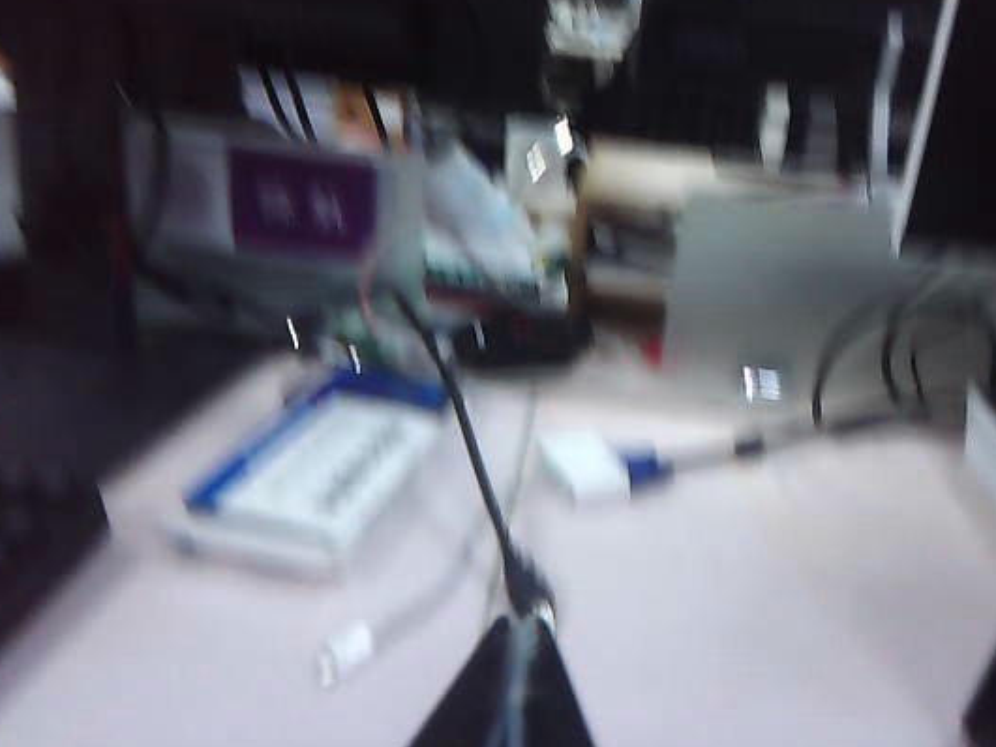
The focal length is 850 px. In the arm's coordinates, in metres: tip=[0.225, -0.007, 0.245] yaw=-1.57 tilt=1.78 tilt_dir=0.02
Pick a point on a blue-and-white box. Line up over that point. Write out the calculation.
Blue-and-white box: at (316, 475)
Spot straight below the gripper: below the picture
Offset right in the picture ~ -0.142 m
Offset up in the picture ~ 0.353 m
Picture right, in the arm's axes = (cos(yaw), sin(yaw)) = (cos(-1.57), sin(-1.57)) = (0.001, -1.000)
Picture up, in the arm's axes = (-sin(yaw), cos(yaw)) = (1.000, 0.001)
Move = offset right * picture right + offset up * picture up = -0.142 * (0.001, -1.000) + 0.353 * (1.000, 0.001) = (0.353, 0.142) m
Goal = tip + move = (0.225, -0.007) + (0.353, 0.142) = (0.578, 0.135) m
Length of the move = sqrt(0.353**2 + 0.142**2) = 0.380 m
Already lined up (within 0.02 m)? 0.380 >= 0.02, so no
